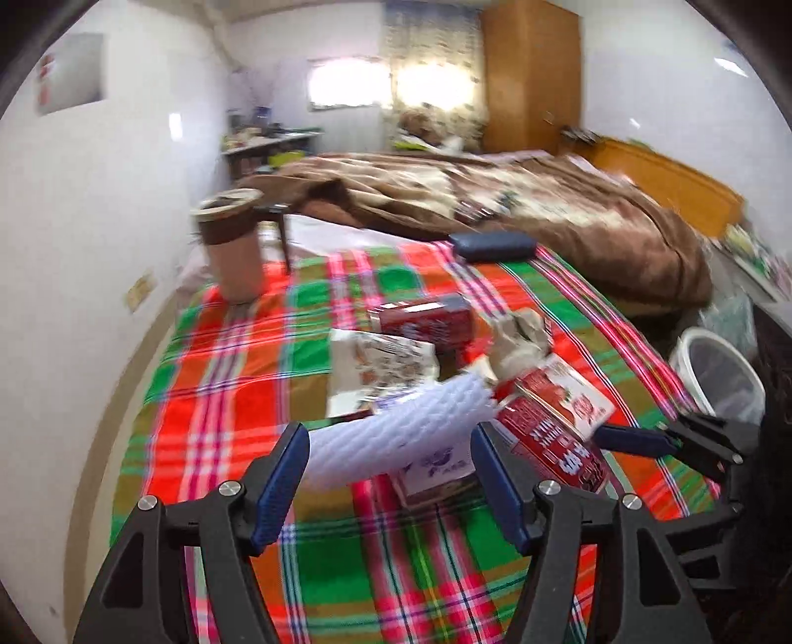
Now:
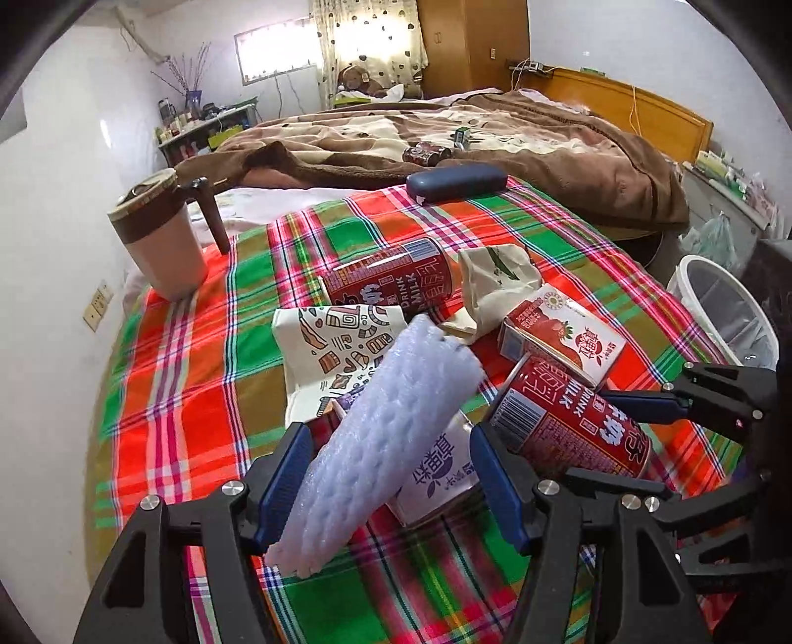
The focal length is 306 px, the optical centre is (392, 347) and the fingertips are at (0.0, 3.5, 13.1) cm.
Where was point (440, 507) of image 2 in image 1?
[435, 488]
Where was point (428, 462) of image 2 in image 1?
[432, 456]
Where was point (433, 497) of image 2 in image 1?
[431, 478]
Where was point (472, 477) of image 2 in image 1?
[465, 470]
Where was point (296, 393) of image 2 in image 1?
[336, 396]
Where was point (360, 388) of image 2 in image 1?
[391, 399]
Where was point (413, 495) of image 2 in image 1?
[418, 475]
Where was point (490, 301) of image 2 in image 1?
[507, 362]
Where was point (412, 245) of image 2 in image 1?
[448, 298]
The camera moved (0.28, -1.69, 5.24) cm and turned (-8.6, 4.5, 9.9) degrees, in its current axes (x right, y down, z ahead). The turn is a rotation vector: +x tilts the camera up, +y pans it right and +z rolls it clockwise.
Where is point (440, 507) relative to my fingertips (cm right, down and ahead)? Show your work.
Match in image 1: (435, 488)
Lens distortion: large, but it has little effect on this depth
With the camera's turn undone = (435, 488) rotated by (8.6, -4.5, -9.9) degrees = (427, 428)
Shift in y = 428 - 507 = -79 px
Pixels from centre = 428 - 347 = 81 px
Depth = (focal length * move down - pixels from centre * move ahead) / shift = (306 * (-1.69) - 81 * 5.24) / (-79) = (-517.14 - 424.44) / (-79) = -941.58 / (-79) = 11.9 cm
Right of the camera ≈ 2.1 cm
Down from the camera ≈ 6.9 cm
From the fingertips = (right, down, depth) - fingertips = (2.1, 6.9, 11.9) - (0.0, 3.5, 13.1) = (2.1, 3.4, -1.2) cm
Between the fingers? no
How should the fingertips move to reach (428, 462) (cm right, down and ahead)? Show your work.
Match in image 1: (432, 456)
Lens distortion: small
With the camera's turn undone = (432, 456) rotated by (8.6, -4.5, -9.9) degrees = (420, 400)
Shift in y = 400 - 462 = -62 px
Pixels from centre = 400 - 347 = 53 px
Depth = (focal length * move down - pixels from centre * move ahead) / shift = (306 * (-1.69) - 53 * 5.24) / (-62) = (-517.14 - 277.72) / (-62) = -794.86 / (-62) = 12.8 cm
Right of the camera ≈ 1.6 cm
Down from the camera ≈ 5.1 cm
From the fingertips = (right, down, depth) - fingertips = (1.6, 5.1, 12.8) - (0.0, 3.5, 13.1) = (1.6, 1.6, -0.3) cm
Between the fingers? maybe
